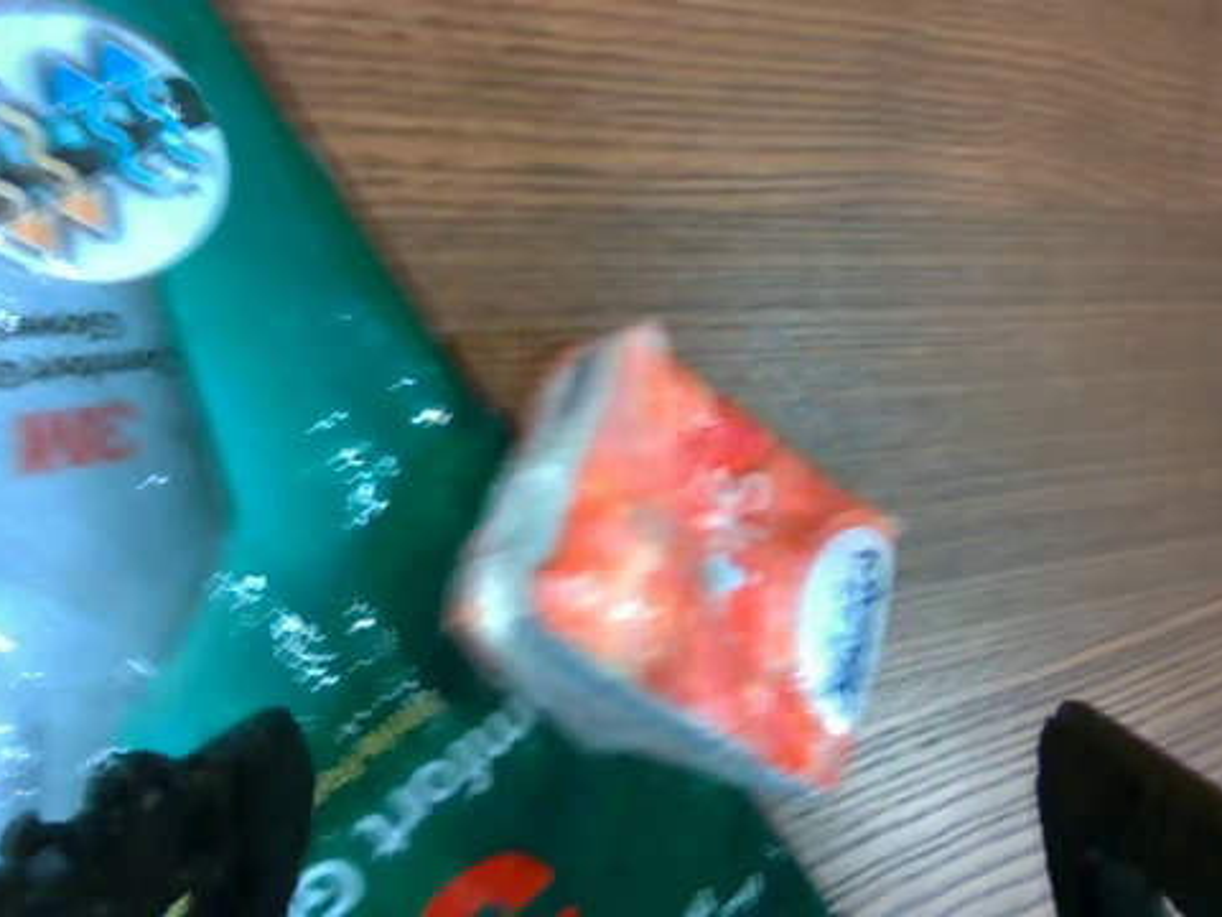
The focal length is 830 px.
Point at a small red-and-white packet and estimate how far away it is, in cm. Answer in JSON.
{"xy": [683, 604], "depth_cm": 12.5}
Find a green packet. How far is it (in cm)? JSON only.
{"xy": [245, 635], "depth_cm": 11.8}
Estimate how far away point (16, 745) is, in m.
0.106
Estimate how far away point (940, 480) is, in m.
0.194
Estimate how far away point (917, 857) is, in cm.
20.6
